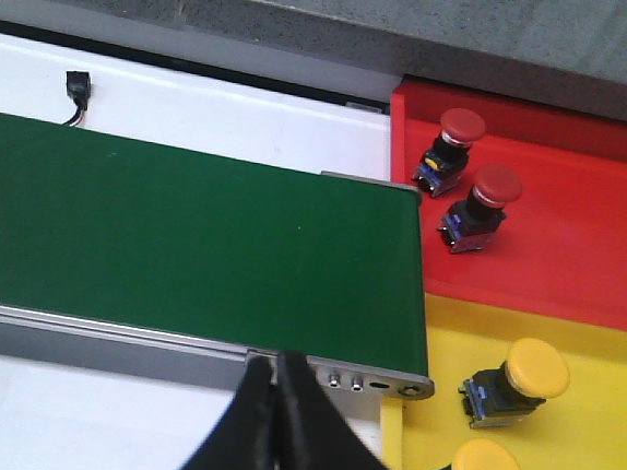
In the camera image, which side of the yellow tray seen at 569,447 is the hand on: right or left?

Left.

To close up the space between the gripper and the red button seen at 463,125, which way should the gripper move sideways?

Right.

For horizontal centring in the photo, must the red tray seen at 555,259 travel left or right?

Left.

Considering only the image's vertical axis, to reach the red button, which way does the yellow tray seen at 569,447 need to move?

Up.

Say whether the red tray seen at 555,259 appears up or down from the red button in the image.

Down.

